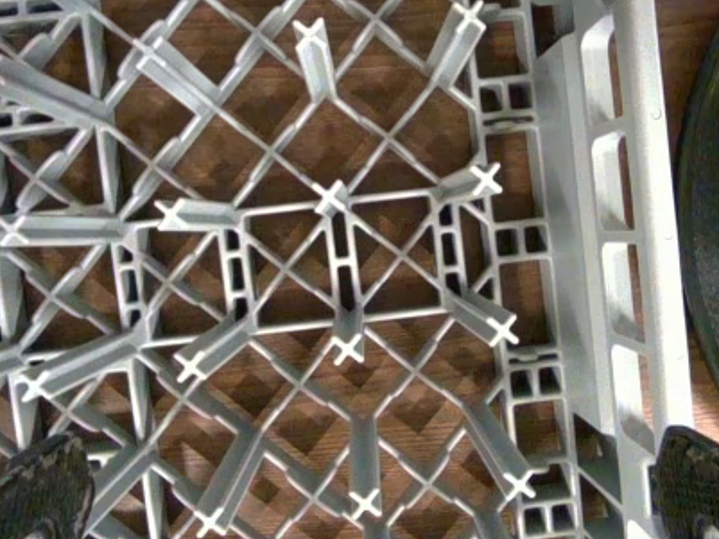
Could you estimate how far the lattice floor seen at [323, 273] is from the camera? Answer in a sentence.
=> In camera coordinates, the lattice floor seen at [323, 273] has a depth of 280 millimetres.
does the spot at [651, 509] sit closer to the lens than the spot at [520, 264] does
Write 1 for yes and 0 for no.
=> 1
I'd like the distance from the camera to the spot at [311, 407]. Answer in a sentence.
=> The spot at [311, 407] is at a depth of 290 millimetres.
